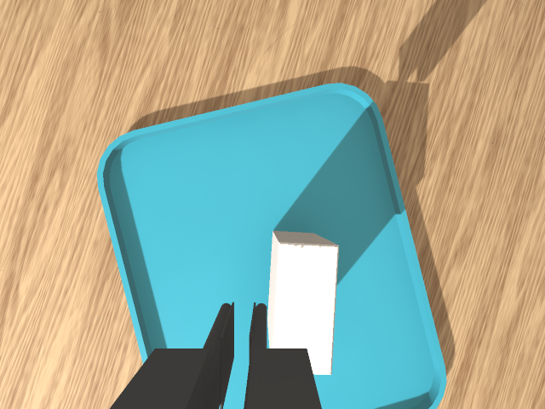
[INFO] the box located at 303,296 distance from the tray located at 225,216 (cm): 9.9
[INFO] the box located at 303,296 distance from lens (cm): 16.0
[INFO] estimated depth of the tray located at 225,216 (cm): 23.6
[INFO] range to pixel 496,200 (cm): 24.7
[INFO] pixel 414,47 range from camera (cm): 24.5
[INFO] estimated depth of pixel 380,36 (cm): 24.4
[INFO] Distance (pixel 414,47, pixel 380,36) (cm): 2.8
